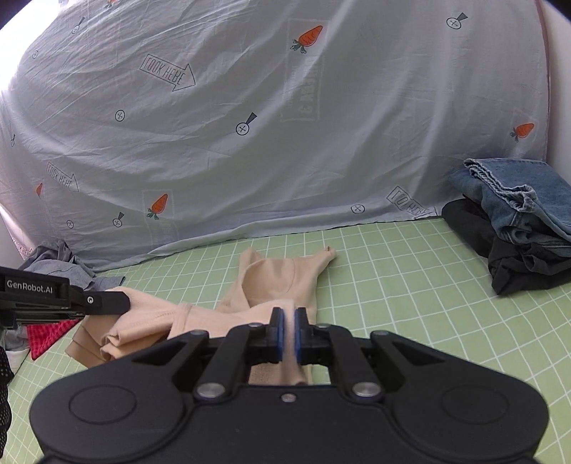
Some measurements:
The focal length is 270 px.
Q1. does pixel (477, 117) exceed 82 cm in distance from the camera
(Y/N)
A1. N.

Q2. What's the distance from my viewpoint to pixel (108, 174)? Answer in a sentence.
A2. It's about 50.3 cm away.

Q3. What is the depth value of pixel (468, 195)? Answer in a sentence.
A3. Its depth is about 44.9 cm.

Q4. Pixel (212, 151) is how far from the camera? Answer in a sentence.
A4. I'd estimate 52.9 cm.

Q5. Distance of pixel (108, 174) relative to pixel (417, 56)? Tell me briefly.
A5. roughly 73.3 cm

Q6. Taking 80 cm as the threshold, is pixel (435, 96) beyond it from the camera? (Y/N)
A6. N.

